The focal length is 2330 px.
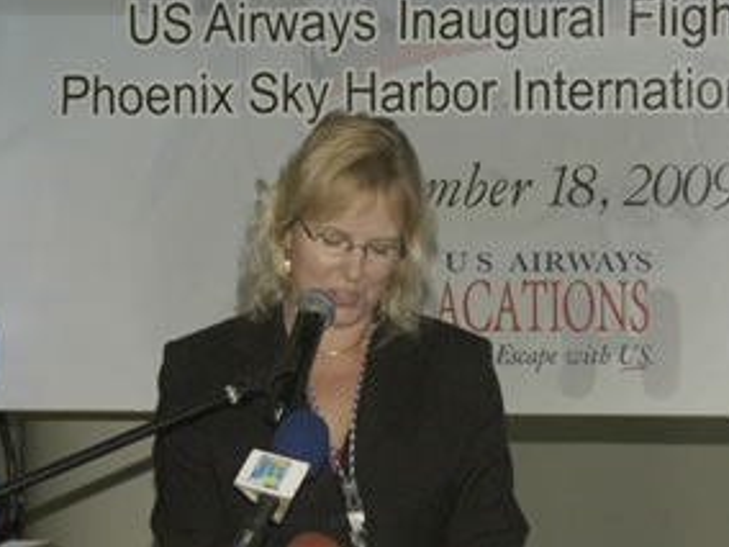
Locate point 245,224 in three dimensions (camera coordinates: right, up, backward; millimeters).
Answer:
(-234, 95, -4597)

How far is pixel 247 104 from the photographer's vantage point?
4.60 m

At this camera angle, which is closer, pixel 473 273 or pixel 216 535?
pixel 216 535

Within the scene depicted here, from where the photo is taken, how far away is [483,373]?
11.6 ft

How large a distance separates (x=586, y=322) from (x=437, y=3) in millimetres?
676

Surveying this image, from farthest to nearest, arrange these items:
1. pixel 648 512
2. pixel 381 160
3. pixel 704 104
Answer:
pixel 648 512, pixel 704 104, pixel 381 160

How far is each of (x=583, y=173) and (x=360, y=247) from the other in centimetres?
123

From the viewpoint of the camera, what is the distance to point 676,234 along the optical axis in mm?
4455

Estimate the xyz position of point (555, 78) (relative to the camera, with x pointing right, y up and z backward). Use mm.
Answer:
(366, 373, -4481)

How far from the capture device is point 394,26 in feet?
14.9

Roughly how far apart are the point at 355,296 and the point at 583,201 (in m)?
1.21

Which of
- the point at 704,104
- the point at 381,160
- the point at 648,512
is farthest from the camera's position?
the point at 648,512

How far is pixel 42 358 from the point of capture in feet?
15.3

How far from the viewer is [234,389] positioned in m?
2.61

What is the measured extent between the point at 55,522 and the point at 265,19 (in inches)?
68.4

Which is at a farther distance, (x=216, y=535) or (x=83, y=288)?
(x=83, y=288)

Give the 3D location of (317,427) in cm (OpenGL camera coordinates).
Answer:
(-5, -17, -264)

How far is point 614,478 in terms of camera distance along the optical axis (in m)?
9.16

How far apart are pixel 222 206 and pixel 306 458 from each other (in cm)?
205

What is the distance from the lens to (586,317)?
14.7 ft

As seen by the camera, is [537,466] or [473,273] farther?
[537,466]

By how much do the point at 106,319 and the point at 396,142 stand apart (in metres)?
1.41

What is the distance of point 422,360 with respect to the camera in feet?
11.5
